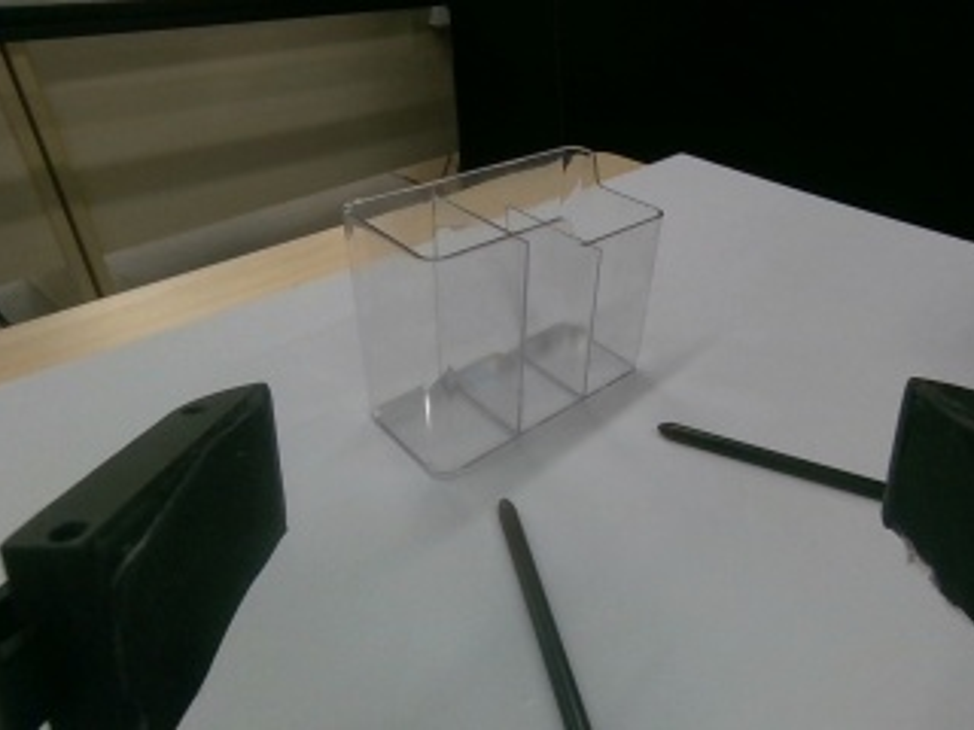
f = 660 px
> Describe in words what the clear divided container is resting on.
The clear container is resting on the white surface covering the table.
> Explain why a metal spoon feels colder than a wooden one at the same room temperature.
Metal conducts heat away from your hand faster than wood does.
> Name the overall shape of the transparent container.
A rectangular box with rounded corners
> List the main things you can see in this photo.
A clear plastic holder with compartments, two dark pen-like sticks, a white-covered table and two black gripper fingers are in view.
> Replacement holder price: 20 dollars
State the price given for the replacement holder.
The replacement holder costs 20 dollars.
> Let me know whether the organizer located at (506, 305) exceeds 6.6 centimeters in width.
Yes.
